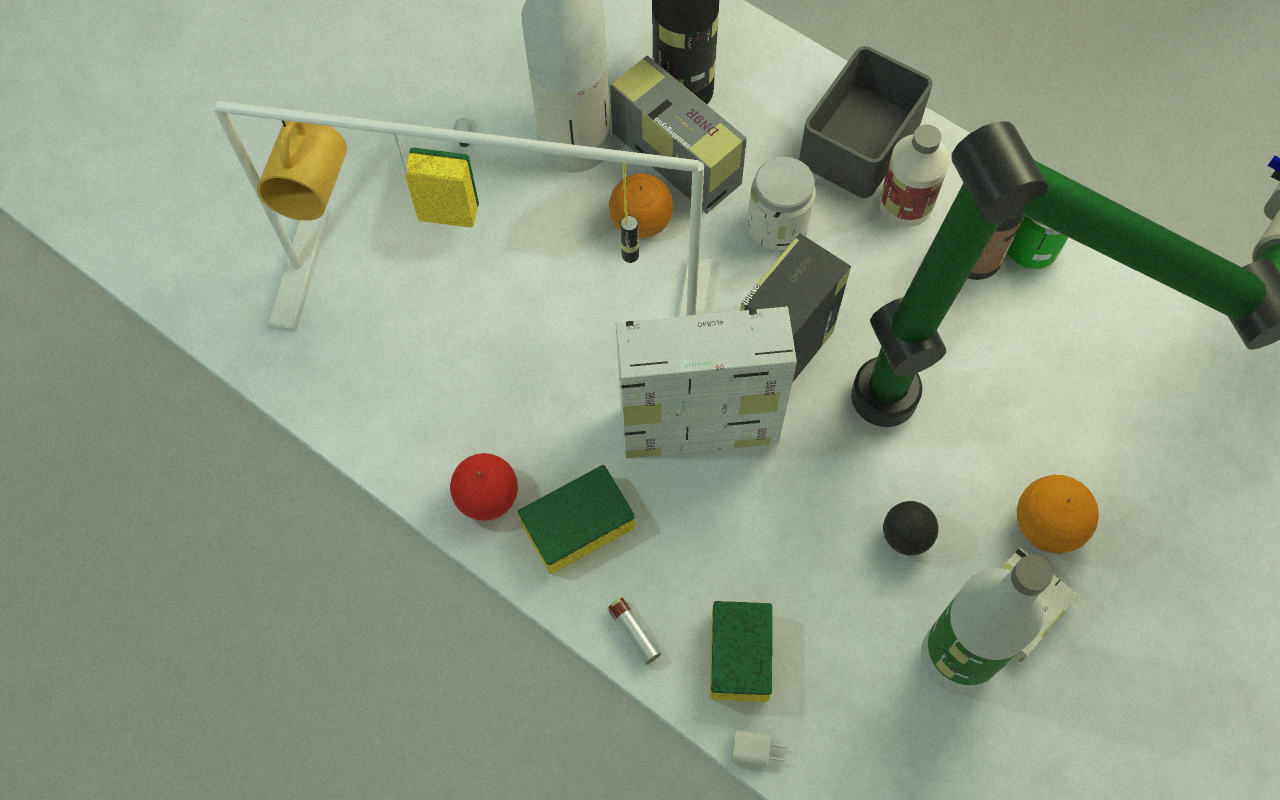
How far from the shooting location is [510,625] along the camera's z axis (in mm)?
2265

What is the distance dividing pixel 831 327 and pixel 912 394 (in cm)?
11.9

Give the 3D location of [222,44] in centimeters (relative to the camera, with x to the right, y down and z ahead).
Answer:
(-53.0, -45.1, 168.6)

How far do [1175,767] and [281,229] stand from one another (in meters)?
1.086

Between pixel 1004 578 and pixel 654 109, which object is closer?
pixel 1004 578

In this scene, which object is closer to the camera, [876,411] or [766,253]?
[876,411]

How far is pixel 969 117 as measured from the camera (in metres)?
2.674

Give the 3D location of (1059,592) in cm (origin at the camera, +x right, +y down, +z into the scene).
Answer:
(42.9, 19.7, 135.8)

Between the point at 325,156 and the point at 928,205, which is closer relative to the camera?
the point at 325,156

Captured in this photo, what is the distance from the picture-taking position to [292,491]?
2368 mm

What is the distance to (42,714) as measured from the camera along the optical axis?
2214mm

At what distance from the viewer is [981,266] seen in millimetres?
1508

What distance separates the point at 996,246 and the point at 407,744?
129.0 centimetres

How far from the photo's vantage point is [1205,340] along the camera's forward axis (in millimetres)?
1501

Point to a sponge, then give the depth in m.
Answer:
(442, 187), 1.330 m

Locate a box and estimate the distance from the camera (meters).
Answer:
(677, 130), 1.509 meters

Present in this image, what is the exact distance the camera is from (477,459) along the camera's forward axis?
1389 millimetres

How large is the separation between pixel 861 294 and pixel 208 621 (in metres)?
1.339

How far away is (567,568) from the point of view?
4.602 feet
